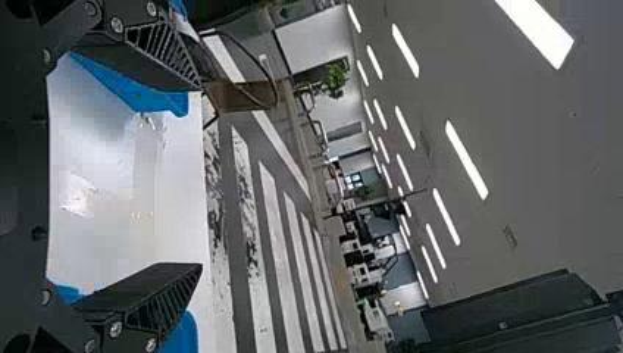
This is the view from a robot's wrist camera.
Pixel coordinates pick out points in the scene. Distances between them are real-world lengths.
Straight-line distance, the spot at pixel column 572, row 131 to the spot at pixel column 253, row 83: 7.9 feet.
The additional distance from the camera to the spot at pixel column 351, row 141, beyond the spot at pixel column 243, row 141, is 16.6 feet.
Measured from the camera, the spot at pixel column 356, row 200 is 29.5 feet away.
